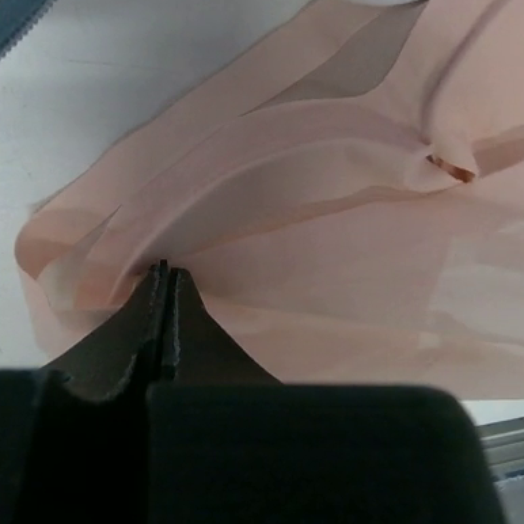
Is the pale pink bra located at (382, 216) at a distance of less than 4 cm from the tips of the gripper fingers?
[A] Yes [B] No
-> [B] No
